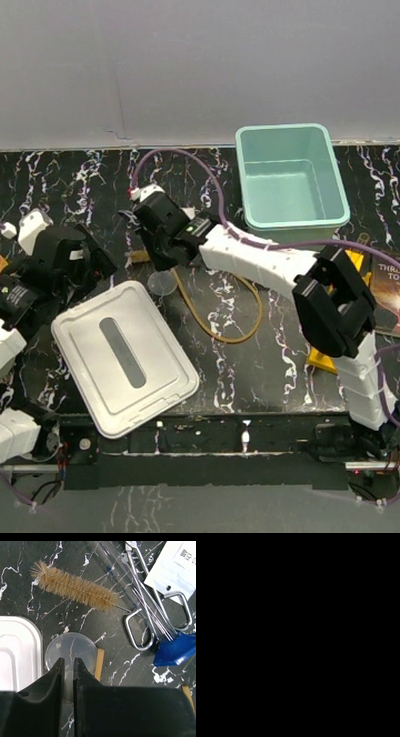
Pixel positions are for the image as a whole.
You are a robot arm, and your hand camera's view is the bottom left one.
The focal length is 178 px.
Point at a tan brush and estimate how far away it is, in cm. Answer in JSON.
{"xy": [74, 586], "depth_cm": 18.9}
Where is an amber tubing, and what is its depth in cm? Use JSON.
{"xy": [99, 664], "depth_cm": 22.2}
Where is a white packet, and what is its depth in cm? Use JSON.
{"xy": [181, 563], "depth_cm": 19.1}
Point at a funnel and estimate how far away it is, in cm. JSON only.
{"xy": [70, 650], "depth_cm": 22.3}
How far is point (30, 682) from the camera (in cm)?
22.5
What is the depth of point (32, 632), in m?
0.212
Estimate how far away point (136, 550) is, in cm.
19.3
